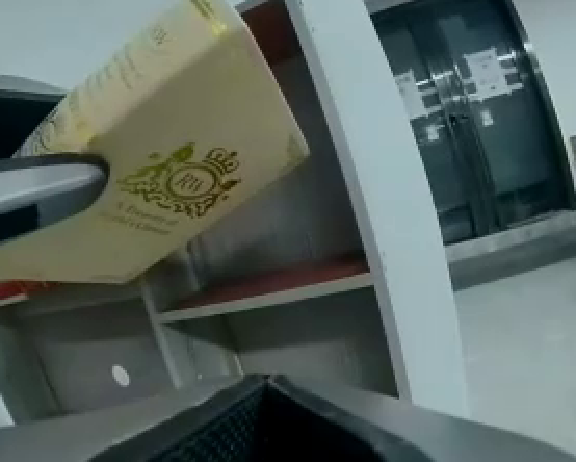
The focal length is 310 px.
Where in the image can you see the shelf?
[310, 134]

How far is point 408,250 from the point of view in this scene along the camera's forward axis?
0.387 metres

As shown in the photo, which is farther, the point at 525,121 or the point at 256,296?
the point at 525,121

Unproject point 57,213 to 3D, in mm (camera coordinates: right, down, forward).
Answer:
(-108, -7, 127)

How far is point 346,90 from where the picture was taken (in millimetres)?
376

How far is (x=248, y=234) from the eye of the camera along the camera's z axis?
0.431 meters

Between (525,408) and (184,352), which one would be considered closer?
(184,352)

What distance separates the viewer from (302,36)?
0.245 metres

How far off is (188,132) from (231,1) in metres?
0.370

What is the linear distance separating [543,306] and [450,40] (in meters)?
2.433

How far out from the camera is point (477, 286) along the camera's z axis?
8.038 feet

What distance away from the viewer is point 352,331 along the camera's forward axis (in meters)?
0.414

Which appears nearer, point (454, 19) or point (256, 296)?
point (256, 296)

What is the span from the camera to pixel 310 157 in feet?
1.286

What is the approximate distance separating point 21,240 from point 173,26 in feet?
0.499

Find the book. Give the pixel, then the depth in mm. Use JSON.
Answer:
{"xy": [165, 173], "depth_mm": 171}

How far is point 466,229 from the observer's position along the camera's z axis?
278.9 cm

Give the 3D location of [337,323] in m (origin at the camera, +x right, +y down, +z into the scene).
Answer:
(0.068, 0.126, 0.419)

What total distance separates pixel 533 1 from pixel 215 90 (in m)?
3.668
